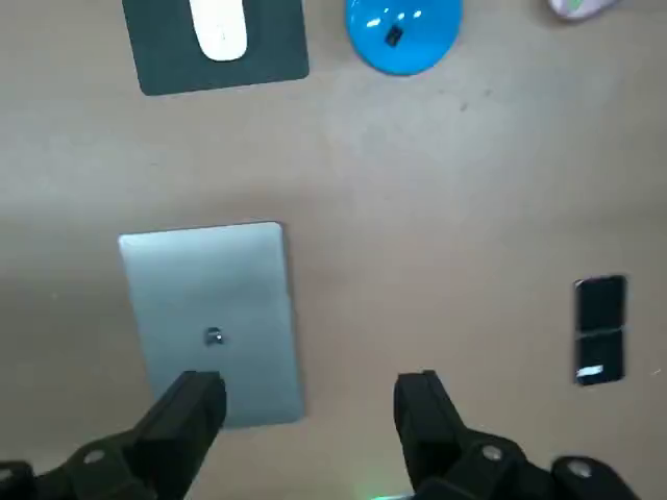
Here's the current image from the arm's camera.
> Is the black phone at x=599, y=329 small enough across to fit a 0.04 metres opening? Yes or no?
No
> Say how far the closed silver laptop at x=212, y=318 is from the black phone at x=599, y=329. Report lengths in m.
Looks like 0.560 metres.
